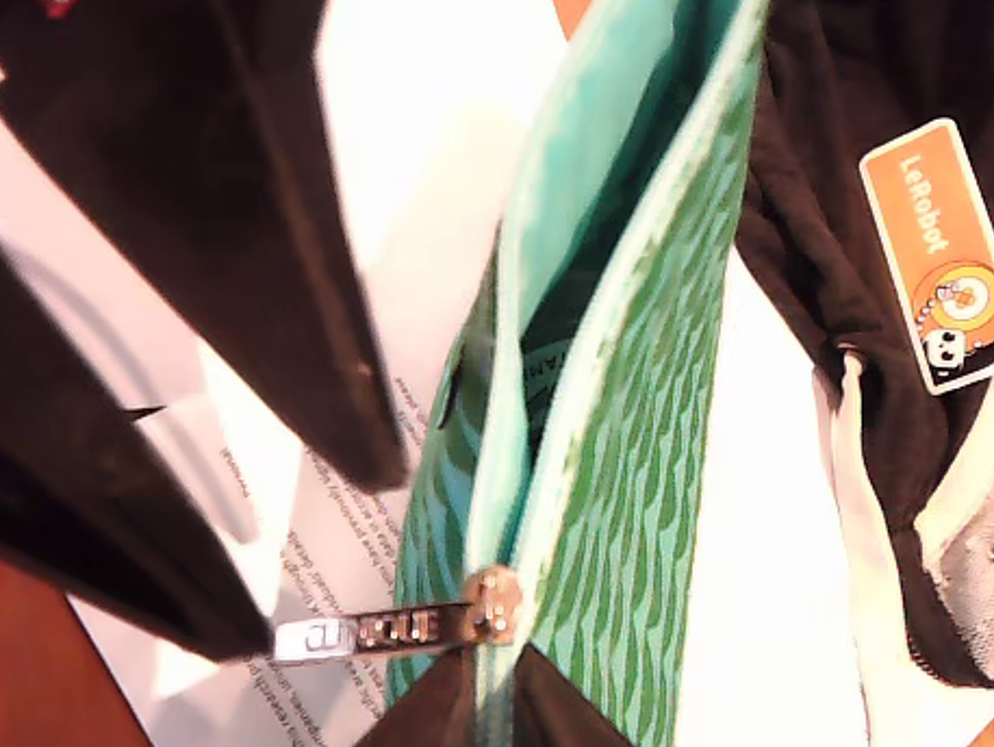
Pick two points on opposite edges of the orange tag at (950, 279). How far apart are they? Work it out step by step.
Physical size ≈ 9.9 cm
Opposite edges: (906, 136), (982, 379)
Apparent size = √((982 − 906)² + (379 − 136)²) = 255 px
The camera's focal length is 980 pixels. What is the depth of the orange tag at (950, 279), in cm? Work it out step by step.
Depth = focal length × physical size / apparent size = 980 × 9.9 / 255 = 38.0 cm
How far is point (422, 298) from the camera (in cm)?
29.1
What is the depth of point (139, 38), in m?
0.130
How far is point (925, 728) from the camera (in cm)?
30.9
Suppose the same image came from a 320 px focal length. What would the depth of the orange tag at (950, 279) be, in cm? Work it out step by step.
Depth = focal length × physical size / apparent size = 320 × 9.9 / 255 = 12.4 cm
